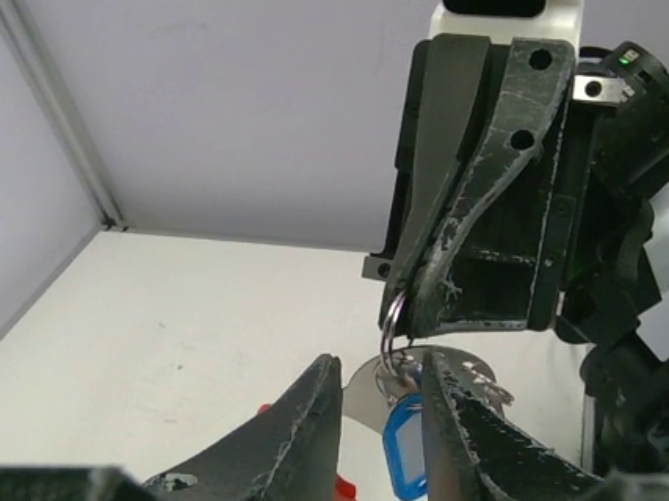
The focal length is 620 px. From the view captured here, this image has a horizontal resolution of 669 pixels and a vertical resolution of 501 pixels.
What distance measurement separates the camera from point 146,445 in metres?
0.634

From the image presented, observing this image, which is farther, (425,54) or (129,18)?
(129,18)

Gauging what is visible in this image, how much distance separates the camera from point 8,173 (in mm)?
839

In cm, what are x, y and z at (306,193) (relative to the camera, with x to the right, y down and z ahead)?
(-3.6, -7.6, 84.9)

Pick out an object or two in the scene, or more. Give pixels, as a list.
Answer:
- keyring (390, 331)
- blue key (408, 446)

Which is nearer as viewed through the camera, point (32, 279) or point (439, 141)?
point (439, 141)

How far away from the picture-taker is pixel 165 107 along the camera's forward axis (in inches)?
33.07

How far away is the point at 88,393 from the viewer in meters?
0.702

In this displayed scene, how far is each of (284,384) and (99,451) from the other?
200mm

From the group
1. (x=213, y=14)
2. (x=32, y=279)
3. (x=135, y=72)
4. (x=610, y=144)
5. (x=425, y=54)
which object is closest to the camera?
(x=425, y=54)

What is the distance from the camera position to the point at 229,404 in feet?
2.151

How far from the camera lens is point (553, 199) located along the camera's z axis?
0.713ft

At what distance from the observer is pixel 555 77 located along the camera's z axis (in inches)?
7.97

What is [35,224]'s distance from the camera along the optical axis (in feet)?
2.888

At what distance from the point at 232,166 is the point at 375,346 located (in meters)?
0.341

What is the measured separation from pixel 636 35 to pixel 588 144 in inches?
18.13

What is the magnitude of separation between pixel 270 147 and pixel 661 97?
0.598 meters

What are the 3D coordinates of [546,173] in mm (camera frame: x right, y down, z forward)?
(75, -27, 213)
